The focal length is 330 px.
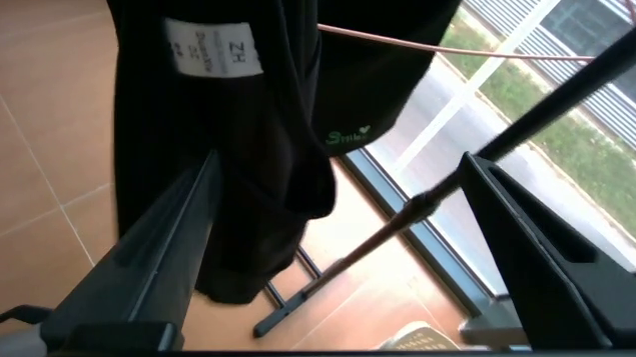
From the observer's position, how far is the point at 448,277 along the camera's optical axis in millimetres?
1330

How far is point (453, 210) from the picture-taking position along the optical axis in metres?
1.298

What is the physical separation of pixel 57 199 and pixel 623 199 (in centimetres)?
172.4

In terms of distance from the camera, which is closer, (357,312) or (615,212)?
(615,212)

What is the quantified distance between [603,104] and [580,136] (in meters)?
0.092

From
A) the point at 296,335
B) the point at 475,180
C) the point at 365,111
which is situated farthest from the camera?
the point at 296,335

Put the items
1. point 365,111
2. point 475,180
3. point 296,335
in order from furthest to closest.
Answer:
point 296,335
point 365,111
point 475,180

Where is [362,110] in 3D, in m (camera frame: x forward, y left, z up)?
(0.650, -0.090, 0.135)

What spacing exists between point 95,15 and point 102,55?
231 mm

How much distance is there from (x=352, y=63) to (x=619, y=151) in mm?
751

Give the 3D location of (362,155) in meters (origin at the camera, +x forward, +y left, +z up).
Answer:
(1.447, -0.199, 0.102)

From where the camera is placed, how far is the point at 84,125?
4.121 feet

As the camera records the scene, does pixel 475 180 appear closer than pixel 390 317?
Yes

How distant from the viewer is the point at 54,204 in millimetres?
1117

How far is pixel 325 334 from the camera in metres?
1.127

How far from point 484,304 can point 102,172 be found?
1.537m

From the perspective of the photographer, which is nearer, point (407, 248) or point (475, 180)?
point (475, 180)

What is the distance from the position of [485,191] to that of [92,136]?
1.449m

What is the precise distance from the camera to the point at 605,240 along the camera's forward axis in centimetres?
91.3

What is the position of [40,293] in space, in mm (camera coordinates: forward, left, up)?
(992, 851, -354)

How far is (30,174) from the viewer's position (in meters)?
1.133

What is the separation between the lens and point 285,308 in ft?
3.648

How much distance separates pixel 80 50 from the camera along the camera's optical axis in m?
1.383
